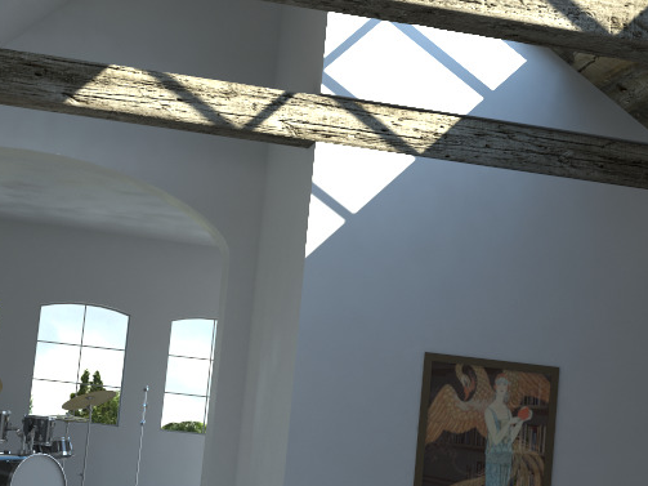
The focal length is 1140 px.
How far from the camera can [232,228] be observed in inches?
275

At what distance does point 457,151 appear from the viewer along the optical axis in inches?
239

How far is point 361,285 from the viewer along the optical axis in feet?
19.1

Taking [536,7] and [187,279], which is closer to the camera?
[536,7]

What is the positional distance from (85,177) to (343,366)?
4.07 meters

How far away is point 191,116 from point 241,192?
136cm

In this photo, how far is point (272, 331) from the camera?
6306 mm

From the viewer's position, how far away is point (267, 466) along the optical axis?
600 centimetres

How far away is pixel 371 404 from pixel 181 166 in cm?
208

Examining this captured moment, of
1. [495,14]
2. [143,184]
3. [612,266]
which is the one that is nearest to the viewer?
[495,14]

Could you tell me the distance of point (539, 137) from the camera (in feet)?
20.4

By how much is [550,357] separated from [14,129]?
11.0ft

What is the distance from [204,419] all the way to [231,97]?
680 cm

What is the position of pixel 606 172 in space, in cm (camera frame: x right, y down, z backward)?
(150, -37, -628)

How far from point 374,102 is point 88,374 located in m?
6.72

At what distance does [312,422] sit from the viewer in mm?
5672

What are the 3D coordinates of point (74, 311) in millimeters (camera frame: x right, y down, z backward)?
(-2626, 715, -11832)

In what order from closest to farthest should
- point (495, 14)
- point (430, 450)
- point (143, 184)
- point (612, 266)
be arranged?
point (495, 14) < point (430, 450) < point (612, 266) < point (143, 184)

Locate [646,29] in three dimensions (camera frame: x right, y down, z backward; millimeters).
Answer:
(1123, -745, -4167)

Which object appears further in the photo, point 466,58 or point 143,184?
point 143,184

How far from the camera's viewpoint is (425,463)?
228 inches

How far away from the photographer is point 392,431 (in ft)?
18.9

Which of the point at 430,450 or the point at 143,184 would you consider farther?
the point at 143,184
